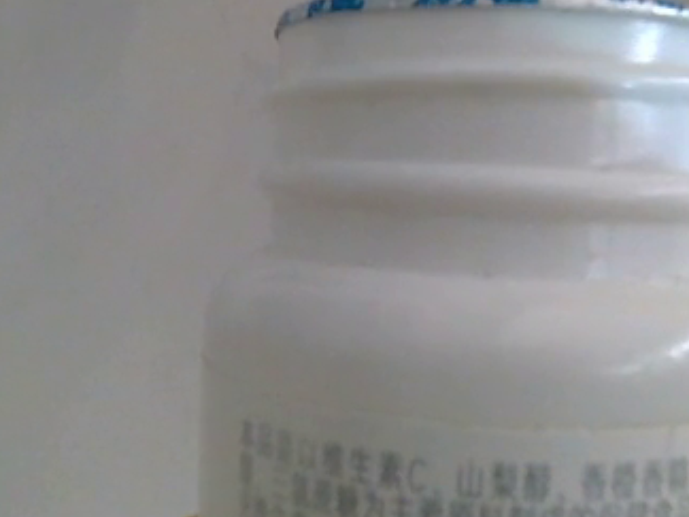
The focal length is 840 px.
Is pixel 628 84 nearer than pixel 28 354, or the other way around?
pixel 628 84

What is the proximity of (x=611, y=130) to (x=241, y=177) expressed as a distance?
417 millimetres

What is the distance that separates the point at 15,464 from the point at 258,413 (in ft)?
0.94

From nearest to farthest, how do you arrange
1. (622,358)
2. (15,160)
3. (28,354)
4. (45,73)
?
(622,358) < (28,354) < (15,160) < (45,73)

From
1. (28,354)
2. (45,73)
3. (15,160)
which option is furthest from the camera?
(45,73)

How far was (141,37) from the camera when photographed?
52.5 cm

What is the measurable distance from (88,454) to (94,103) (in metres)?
0.21

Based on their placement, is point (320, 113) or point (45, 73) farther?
point (45, 73)

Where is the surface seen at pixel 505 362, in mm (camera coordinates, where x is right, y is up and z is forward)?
(10, -6, 49)

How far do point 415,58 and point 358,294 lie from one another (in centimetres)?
1.6

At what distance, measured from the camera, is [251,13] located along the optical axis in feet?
1.92

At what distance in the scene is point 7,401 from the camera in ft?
1.09

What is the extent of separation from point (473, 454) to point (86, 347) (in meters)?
0.33

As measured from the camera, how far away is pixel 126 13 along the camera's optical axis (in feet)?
1.76

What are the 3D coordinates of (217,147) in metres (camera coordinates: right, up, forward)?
(-0.069, 0.061, 0.472)

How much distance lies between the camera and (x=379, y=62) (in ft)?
0.18

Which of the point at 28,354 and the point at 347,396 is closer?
the point at 347,396

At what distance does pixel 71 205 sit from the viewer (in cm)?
41.1

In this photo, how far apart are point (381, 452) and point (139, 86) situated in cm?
46.8

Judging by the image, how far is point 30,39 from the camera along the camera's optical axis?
49.0 centimetres

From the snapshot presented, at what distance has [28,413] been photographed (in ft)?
1.09

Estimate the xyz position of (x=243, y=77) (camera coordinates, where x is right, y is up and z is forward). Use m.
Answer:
(-0.062, 0.113, 0.529)

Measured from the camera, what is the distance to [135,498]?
1.045 feet
